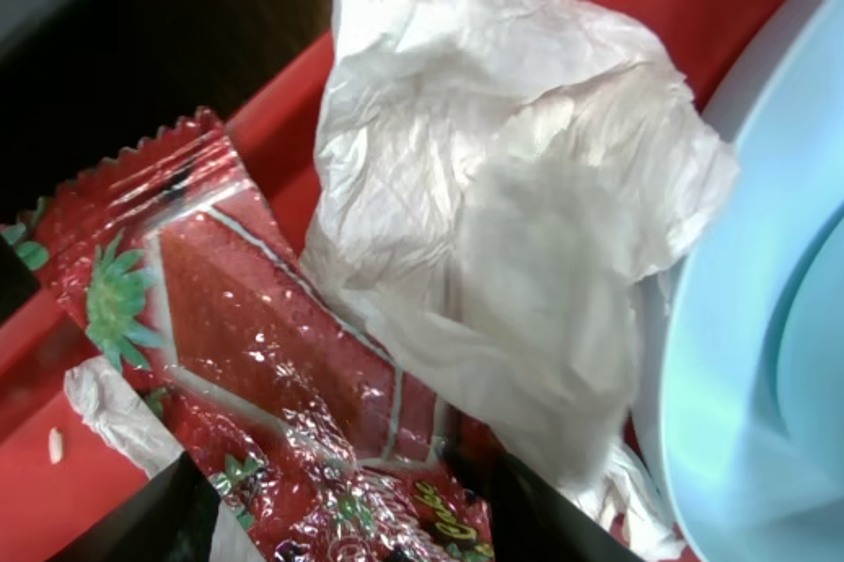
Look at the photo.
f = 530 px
Input: Suppose the frame gets spun around a half turn. Would the snack wrapper at x=316, y=434 then be to the left or right of the white tissue at x=527, y=168?
Output: right
Input: If this shot were printed on clear film and looked at from the front, would the snack wrapper at x=316, y=434 appear on the right or left of the white tissue at x=527, y=168?
Output: left
Input: Which of the snack wrapper at x=316, y=434 or the white tissue at x=527, y=168 has the larger y coordinate if y increases upward in the image?
Output: the white tissue
Input: With pixel rows counted downward from the top edge, which has the larger row number, the white tissue at x=527, y=168 or the snack wrapper at x=316, y=434?
Output: the snack wrapper
